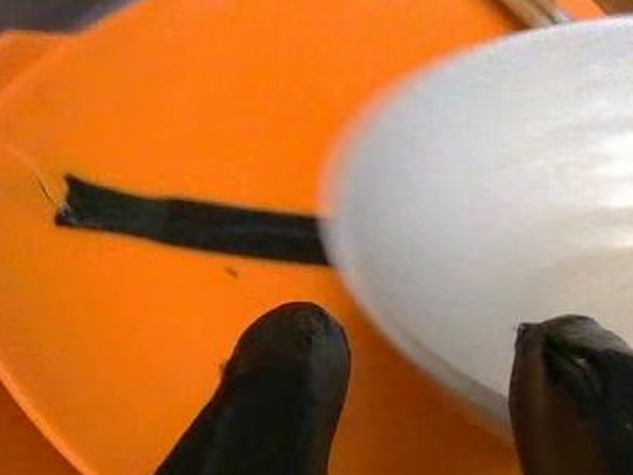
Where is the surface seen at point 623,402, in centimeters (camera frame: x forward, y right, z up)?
(7.0, 3.1, -1.7)

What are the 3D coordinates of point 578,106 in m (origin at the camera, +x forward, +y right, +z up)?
(0.186, 0.069, 0.034)

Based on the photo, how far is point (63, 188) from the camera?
0.216 metres

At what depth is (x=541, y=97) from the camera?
18.6cm

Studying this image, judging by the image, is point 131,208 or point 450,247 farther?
point 131,208

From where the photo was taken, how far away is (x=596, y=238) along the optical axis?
0.595ft

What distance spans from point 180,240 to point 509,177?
0.304ft

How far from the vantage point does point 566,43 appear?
18.4 centimetres

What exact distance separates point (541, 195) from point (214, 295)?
9.0cm

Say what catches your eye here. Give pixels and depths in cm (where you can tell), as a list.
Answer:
- stacked orange plastic plates [143,306]
- dark strip [186,222]: 21.2 cm

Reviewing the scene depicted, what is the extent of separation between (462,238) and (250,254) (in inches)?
2.42

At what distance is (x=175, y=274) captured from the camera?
19.9 cm

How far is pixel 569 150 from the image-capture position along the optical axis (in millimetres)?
187

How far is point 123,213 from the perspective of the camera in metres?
0.213

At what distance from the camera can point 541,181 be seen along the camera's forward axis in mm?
187

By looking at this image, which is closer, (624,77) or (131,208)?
(624,77)

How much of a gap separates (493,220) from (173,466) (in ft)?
0.427
